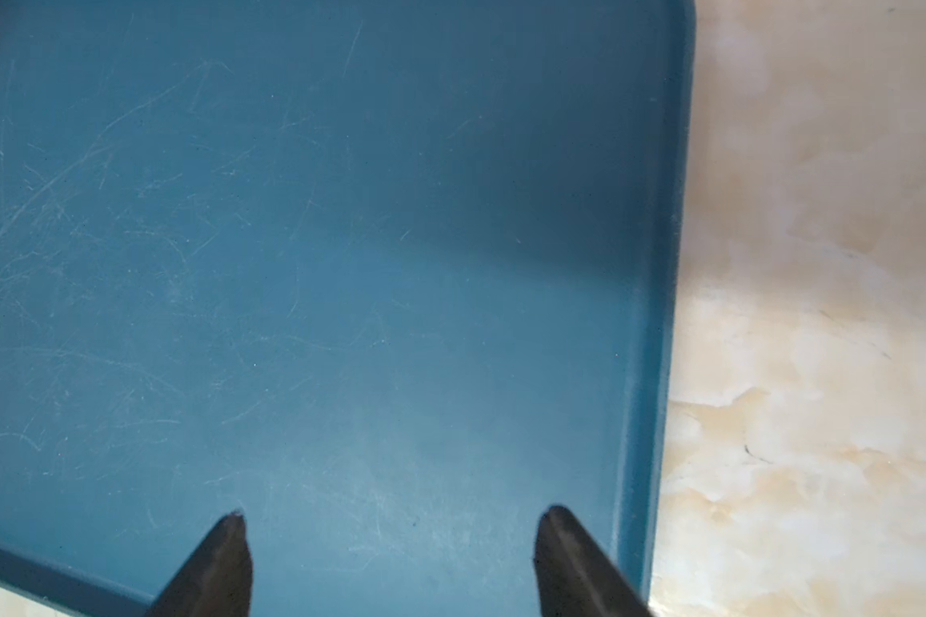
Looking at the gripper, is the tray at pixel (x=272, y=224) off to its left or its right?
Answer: left
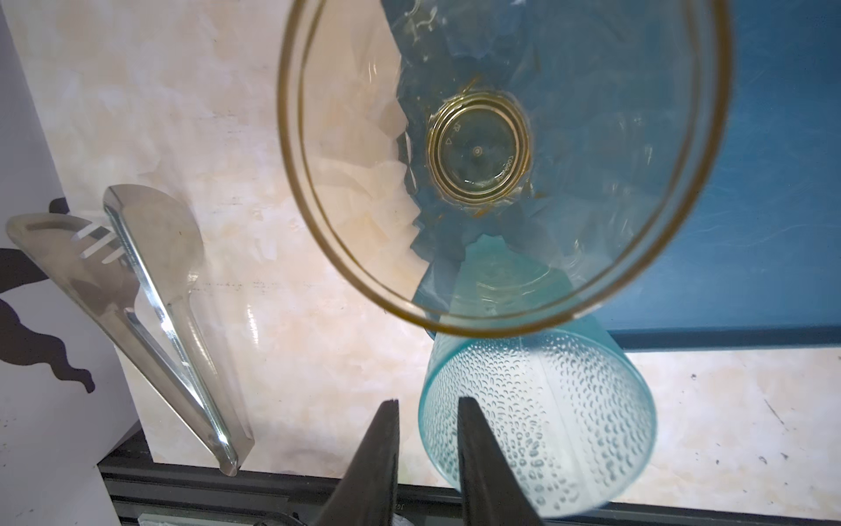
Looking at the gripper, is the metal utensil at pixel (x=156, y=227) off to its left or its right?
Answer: left
